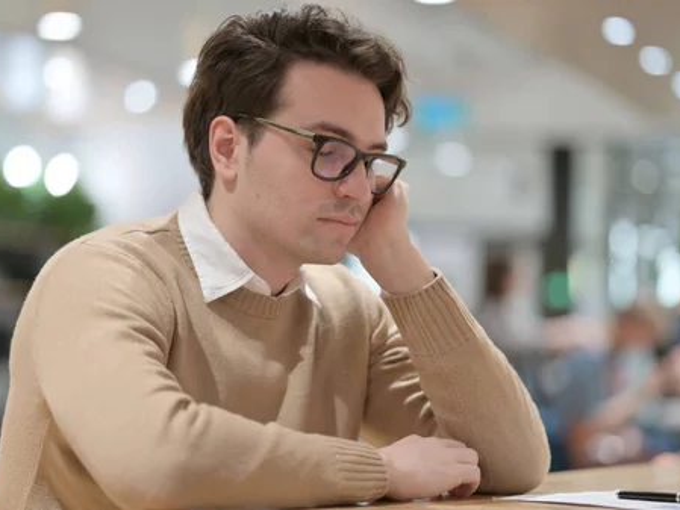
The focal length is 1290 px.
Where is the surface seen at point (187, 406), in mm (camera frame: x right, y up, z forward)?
(-173, -171, 1456)

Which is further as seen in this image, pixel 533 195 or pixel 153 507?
pixel 533 195

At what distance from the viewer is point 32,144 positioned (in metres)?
10.2

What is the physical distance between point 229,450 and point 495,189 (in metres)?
13.1

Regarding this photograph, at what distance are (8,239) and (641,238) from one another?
6.86 metres

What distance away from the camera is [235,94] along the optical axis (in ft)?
5.92

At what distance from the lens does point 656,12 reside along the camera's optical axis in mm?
8176

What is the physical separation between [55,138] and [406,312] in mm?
9337

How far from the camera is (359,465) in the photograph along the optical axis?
1.55m

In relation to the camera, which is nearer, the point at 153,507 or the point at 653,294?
the point at 153,507

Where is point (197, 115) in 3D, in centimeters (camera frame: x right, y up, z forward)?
(-21, 20, 189)

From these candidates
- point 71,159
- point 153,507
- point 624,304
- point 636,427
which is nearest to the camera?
point 153,507

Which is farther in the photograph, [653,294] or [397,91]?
[653,294]

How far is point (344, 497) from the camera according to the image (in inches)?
60.1

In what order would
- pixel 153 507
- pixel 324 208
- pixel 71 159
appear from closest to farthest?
pixel 153 507 → pixel 324 208 → pixel 71 159

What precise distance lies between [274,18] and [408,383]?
0.60 meters

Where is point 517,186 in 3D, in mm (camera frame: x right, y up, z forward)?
(1946, 749, 14207)

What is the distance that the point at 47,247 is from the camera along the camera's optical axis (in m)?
8.83

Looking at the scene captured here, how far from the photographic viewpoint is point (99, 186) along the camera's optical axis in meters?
12.5

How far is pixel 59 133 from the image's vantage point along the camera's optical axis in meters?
10.9

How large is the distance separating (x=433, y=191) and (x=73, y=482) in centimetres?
1290

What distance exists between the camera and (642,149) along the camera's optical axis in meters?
13.1

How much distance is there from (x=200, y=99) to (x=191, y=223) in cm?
20
